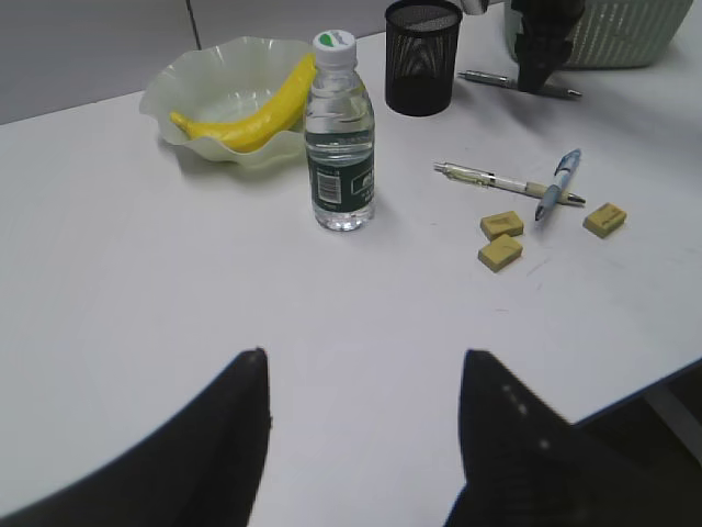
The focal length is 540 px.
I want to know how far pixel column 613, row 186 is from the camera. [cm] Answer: The distance from the camera to pixel column 613, row 186 is 52.3 centimetres.
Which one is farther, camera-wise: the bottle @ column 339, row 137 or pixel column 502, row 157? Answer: Of the bottle @ column 339, row 137 and pixel column 502, row 157, the more distant from the viewpoint is pixel column 502, row 157.
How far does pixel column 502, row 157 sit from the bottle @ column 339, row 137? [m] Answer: Going straight from the bottle @ column 339, row 137 to pixel column 502, row 157 covers 0.214 metres.
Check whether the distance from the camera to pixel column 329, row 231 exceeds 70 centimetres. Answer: no
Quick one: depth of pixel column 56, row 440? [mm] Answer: Measured from the camera, pixel column 56, row 440 is 365 millimetres away.
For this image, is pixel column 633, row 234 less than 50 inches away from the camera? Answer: yes
